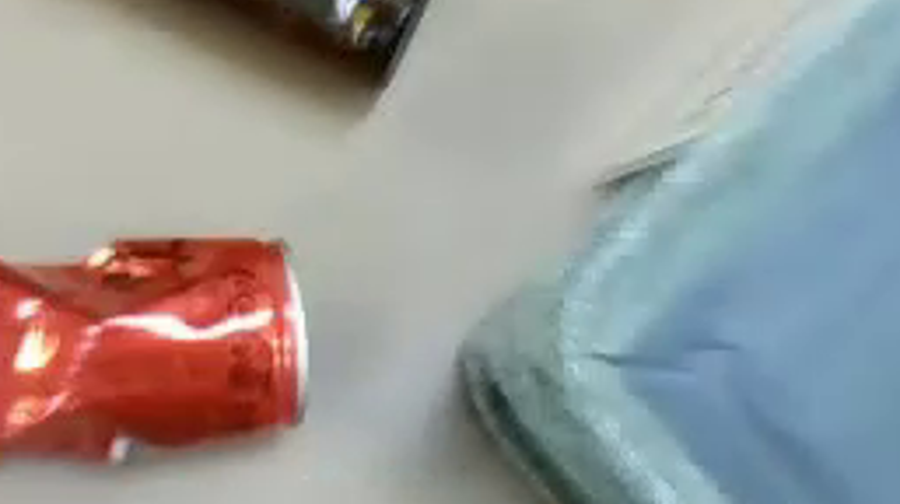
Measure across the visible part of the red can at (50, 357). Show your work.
Real size ≈ 4.6 cm
Endpoints: (41, 268), (60, 452)
Size in pixels = √((60 − 41)² + (452 − 268)²) = 185 px
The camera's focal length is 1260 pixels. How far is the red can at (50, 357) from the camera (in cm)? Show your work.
Distance = focal length × real size ÷ size in pixels = 1260 × 4.6 ÷ 185 = 31.3 cm
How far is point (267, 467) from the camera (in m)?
0.344
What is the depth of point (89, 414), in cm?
30.0
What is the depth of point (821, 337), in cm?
37.2
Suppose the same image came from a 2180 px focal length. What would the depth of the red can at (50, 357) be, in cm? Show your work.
Distance = focal length × real size ÷ size in pixels = 2180 × 4.6 ÷ 185 = 54.2 cm
